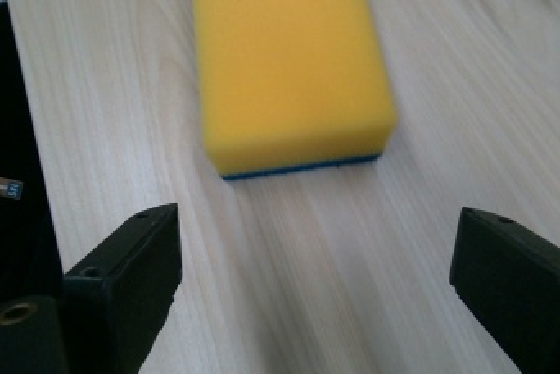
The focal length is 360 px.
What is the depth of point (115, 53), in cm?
17.9
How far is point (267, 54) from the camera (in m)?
0.13
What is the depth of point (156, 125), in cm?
16.7
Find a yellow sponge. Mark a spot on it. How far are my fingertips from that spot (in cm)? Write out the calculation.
Where the fingertips would meet: at (309, 217), depth ≈ 11.2 cm
Yellow sponge: at (300, 112), depth ≈ 12.8 cm
Ahead = object depth - fingertip depth = 12.8 - 11.2 = 1.6 cm
Right of the fingertips ≈ -0.2 cm
Down from the fingertips ≈ -3.7 cm
Distance = sqrt(ahead^2 + right^2 + down^2) = sqrt(1.6^2 + (-0.2)^2 + (-3.7)^2) = 4.0 cm
